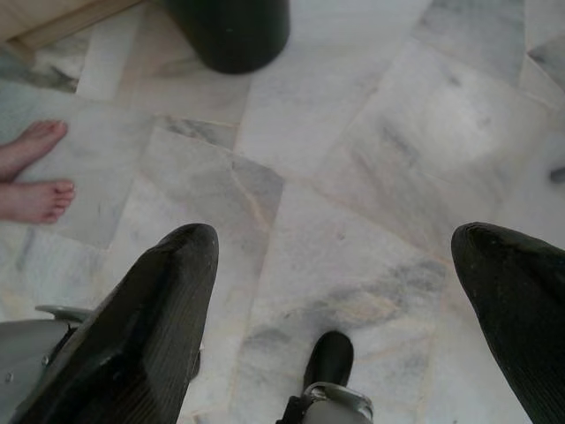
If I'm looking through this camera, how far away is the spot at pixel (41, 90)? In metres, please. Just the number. 0.898
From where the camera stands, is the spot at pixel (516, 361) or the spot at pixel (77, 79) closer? spot at pixel (516, 361)
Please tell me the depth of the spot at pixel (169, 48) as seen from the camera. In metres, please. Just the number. 0.868
